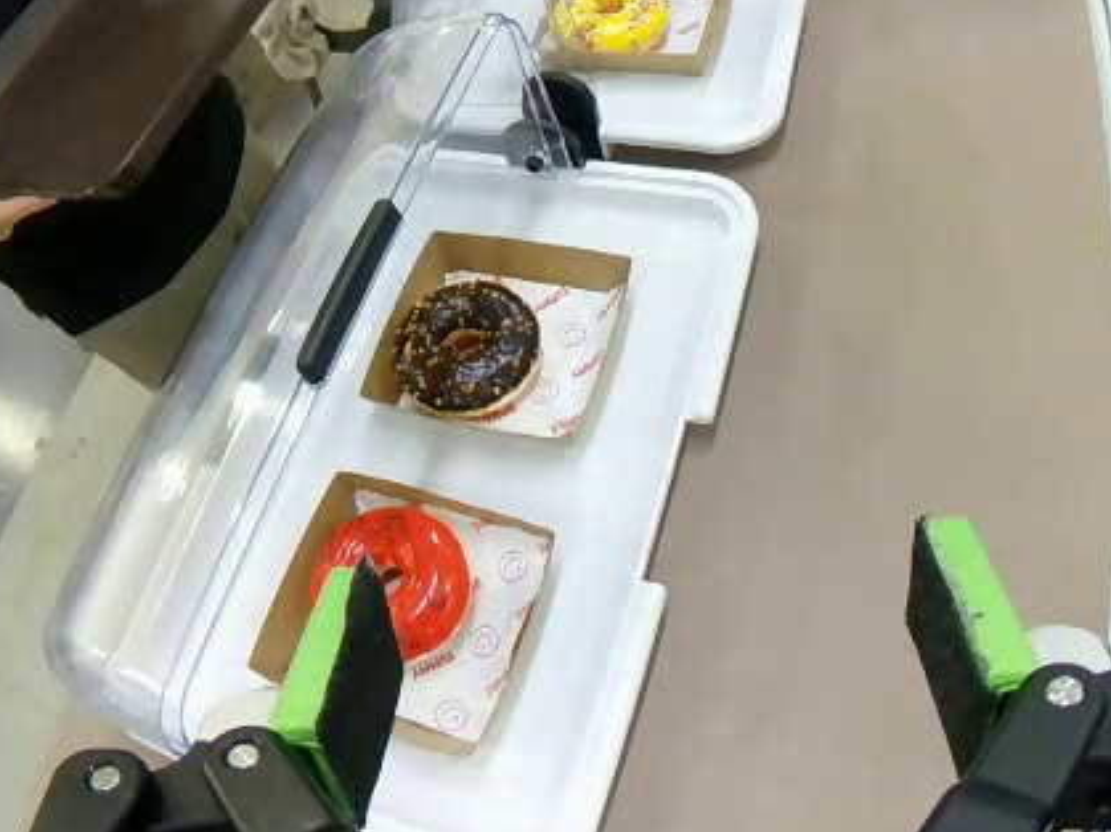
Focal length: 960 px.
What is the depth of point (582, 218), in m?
0.647
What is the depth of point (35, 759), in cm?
130.5
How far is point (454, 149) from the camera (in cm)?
70.1
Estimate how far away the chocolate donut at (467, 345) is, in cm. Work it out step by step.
Real size ≈ 8.9 cm
Opposite edges: (416, 400), (518, 299)
Size in the image = sqrt((518 - 416)^2 + (400 - 299)^2) = 144 px
Distance from the camera = focal length * real size / size in the image = 960 * 8.9 / 144 = 59.3 cm
